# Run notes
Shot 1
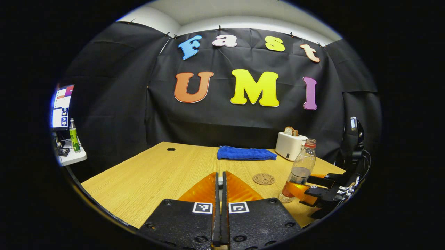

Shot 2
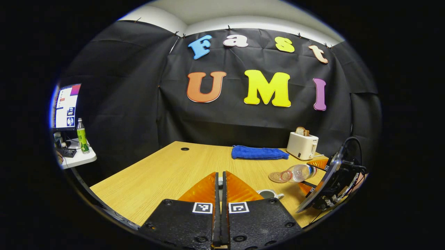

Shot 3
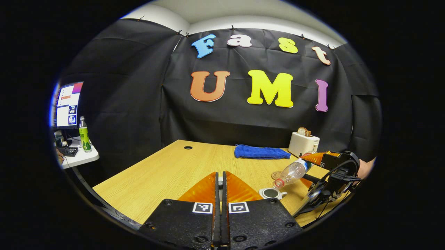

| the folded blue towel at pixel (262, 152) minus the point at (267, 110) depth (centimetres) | -11 |
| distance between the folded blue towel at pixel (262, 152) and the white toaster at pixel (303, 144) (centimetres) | 26 |
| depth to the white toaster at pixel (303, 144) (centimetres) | 51 |
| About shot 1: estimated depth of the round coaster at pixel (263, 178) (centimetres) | 36 |
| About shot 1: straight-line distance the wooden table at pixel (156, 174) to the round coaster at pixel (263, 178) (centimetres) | 40 |
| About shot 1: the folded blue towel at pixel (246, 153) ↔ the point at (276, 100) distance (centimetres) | 45 |
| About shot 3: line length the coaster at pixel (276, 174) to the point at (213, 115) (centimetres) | 56 |
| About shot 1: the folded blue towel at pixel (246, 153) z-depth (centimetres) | 58 |
